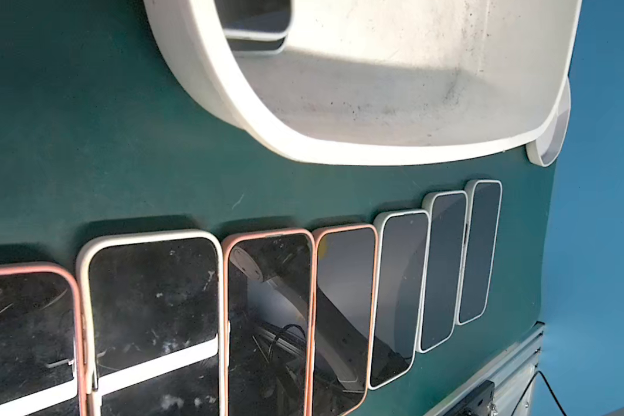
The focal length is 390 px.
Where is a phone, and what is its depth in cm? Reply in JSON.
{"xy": [149, 279], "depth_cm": 20.3}
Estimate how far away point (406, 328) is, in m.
0.384
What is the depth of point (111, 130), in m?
0.184
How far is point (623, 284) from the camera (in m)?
0.579
